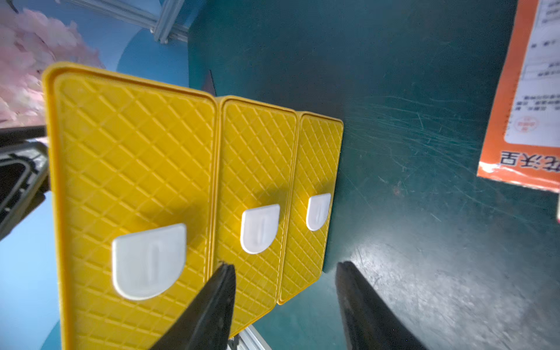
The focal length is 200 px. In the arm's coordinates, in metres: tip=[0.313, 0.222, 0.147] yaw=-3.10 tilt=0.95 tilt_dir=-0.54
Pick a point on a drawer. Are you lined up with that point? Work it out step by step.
Drawer: at (133, 136)
Where the gripper would land if lowered vertically: (398, 226)
Error right in the picture ≈ -0.058 m
Error up in the picture ≈ 0.064 m
Picture right, in the arm's axes = (cos(yaw), sin(yaw)) = (cos(-3.10), sin(-3.10)) = (-0.999, -0.042)
Picture up, in the arm's axes = (-sin(yaw), cos(yaw)) = (0.042, -0.999)
Move = error right × picture right + error up × picture up = -0.058 × (-0.999, -0.042) + 0.064 × (0.042, -0.999) = (0.061, -0.062) m
New position = tip + move = (0.313, 0.222) + (0.061, -0.062) = (0.374, 0.160) m
Distance to move = √(0.061² + (-0.062)²) = 0.087 m
Lined up (within 0.02 m)? 0.087 ≥ 0.02, so no
